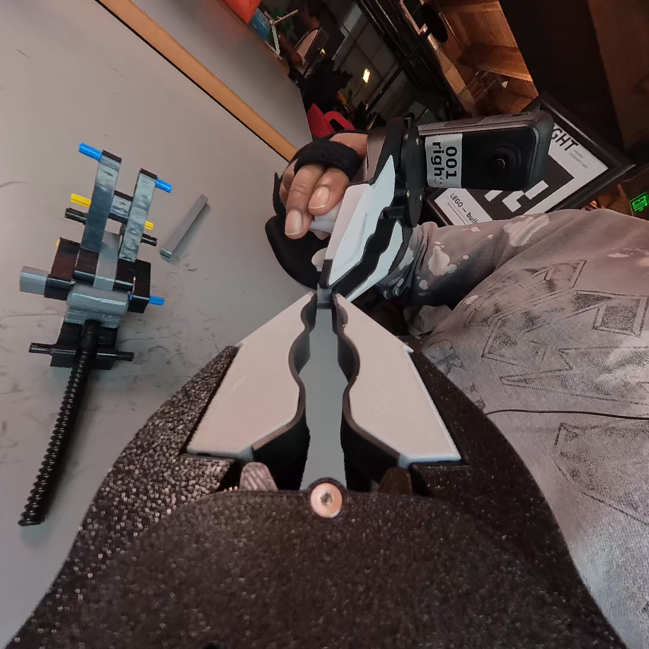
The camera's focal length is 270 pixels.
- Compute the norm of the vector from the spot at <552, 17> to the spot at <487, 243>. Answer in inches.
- 176.8 inches
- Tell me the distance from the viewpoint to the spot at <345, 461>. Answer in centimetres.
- 22.3 centimetres
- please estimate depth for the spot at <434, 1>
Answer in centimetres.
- 445.0 centimetres
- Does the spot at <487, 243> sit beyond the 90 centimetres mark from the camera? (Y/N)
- N
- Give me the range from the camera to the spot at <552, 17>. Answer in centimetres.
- 282.8 centimetres
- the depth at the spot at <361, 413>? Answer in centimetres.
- 7.3 centimetres
